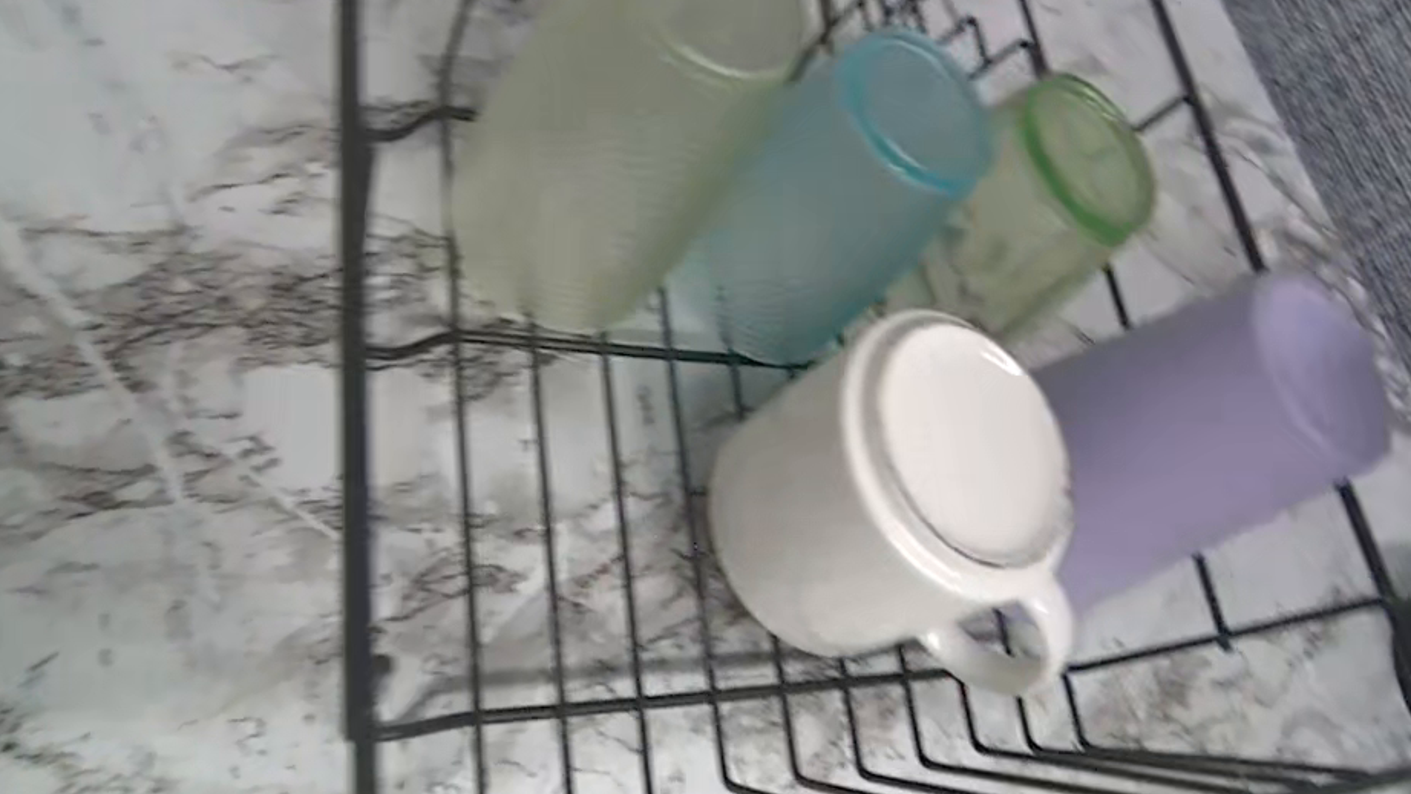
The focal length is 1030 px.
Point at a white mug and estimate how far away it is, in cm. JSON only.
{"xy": [886, 488], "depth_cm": 27.2}
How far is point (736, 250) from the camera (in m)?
0.339
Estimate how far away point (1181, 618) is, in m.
0.466
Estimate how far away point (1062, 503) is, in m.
0.298
